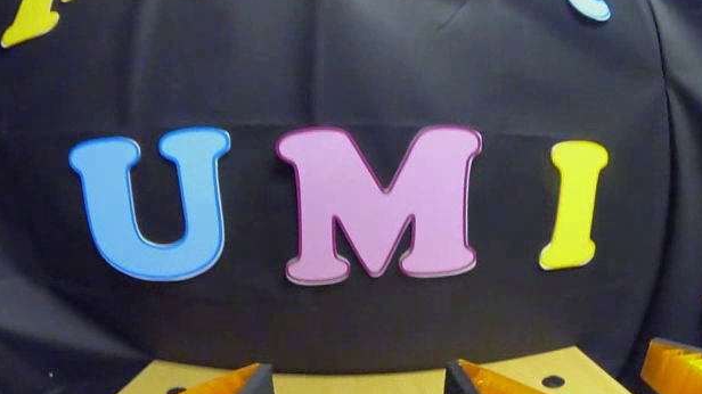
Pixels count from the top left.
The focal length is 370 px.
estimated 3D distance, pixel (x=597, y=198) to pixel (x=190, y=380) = 915mm
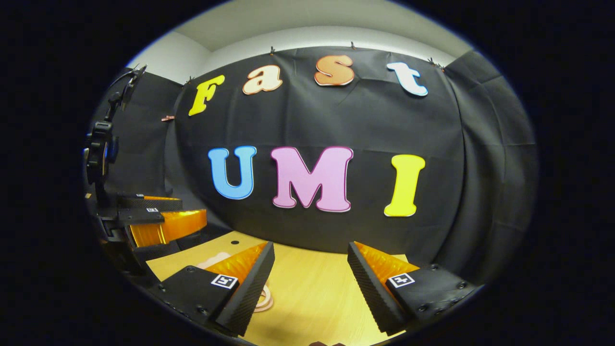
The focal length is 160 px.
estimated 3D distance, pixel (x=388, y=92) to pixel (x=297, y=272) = 1012mm
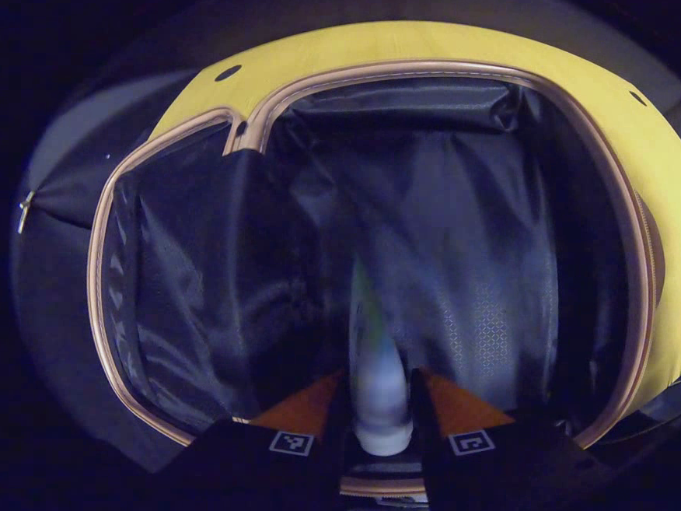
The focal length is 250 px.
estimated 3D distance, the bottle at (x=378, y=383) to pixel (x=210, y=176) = 181mm
